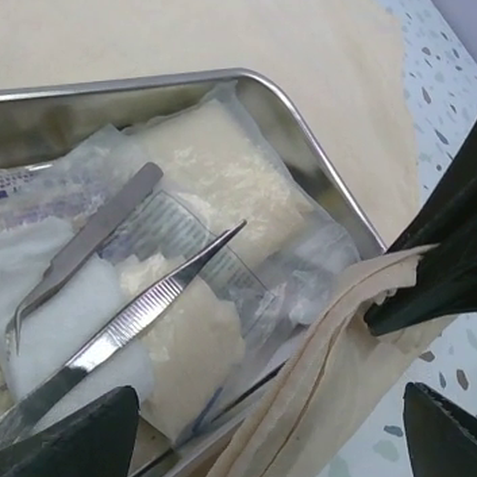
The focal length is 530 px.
Operator: Which way is the small steel tray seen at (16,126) from the fingertips, left or right, and how far?
[A] right: 108 mm [B] left: 108 mm
Robot: B
Operator: Along the direction of approach, how far does the small steel tray lie ahead of the tips?
[A] 31 mm [B] 61 mm [C] 119 mm [D] 16 mm
Robot: C
